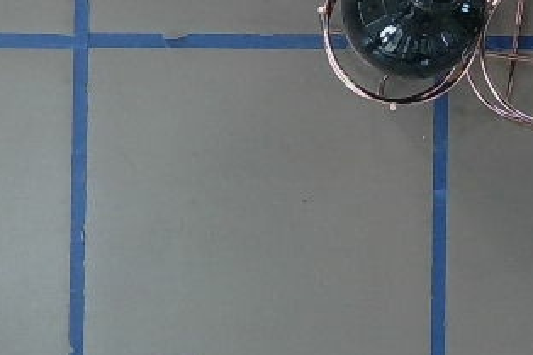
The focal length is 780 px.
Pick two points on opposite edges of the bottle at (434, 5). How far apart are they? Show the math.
Physical size ~ 6.9 cm
Edges: (342, 5), (486, 5)
Size in pixels = 486 - 342 = 144 px
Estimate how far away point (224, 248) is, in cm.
53.1
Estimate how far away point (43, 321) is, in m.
0.526
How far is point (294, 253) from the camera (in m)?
0.533
